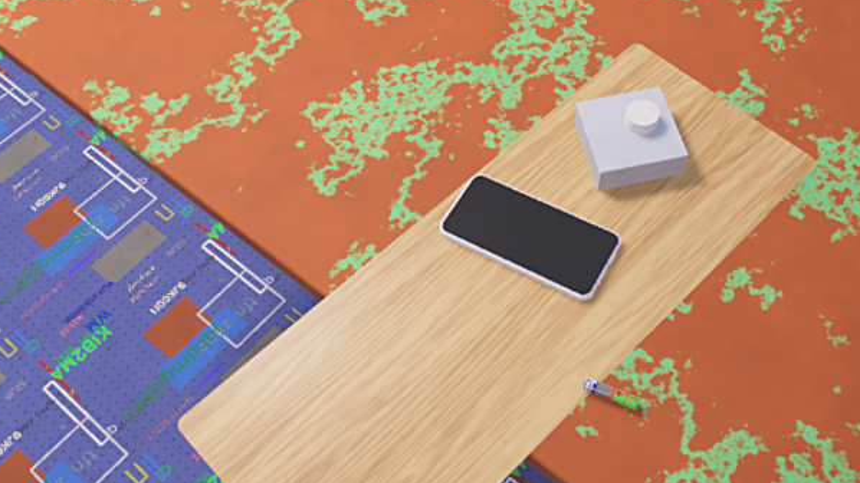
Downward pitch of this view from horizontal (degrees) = 58
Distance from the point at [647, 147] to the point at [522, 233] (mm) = 137
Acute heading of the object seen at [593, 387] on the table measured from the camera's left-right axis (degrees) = 27
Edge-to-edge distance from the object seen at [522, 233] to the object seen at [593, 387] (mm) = 71
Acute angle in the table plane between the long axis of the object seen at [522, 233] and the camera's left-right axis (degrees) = 32
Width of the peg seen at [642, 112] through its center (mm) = 30
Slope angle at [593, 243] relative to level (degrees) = 0
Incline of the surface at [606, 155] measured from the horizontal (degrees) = 0
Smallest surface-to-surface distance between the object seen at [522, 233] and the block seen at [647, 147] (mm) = 37
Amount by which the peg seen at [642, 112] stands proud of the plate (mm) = 13
